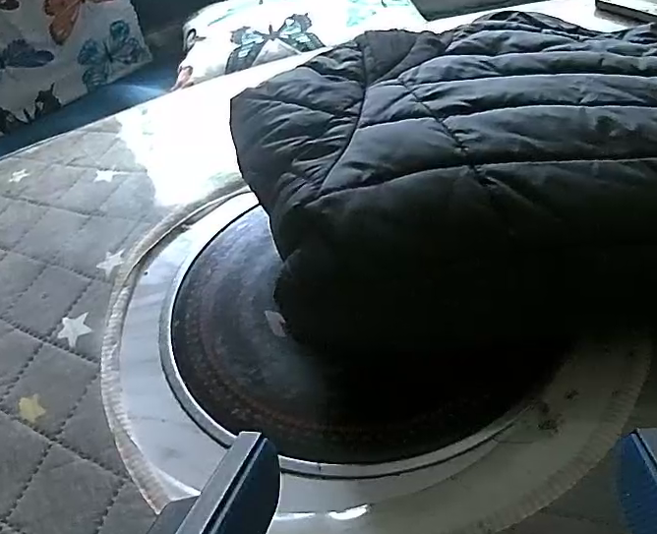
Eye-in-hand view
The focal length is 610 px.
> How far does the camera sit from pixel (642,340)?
Somewhere near 25.6 cm.
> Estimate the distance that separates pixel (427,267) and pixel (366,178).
About 4.6 cm, straight-line.
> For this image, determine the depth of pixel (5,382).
Roughly 29.3 cm from the viewpoint.
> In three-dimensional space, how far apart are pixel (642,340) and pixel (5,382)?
Around 32.9 cm.
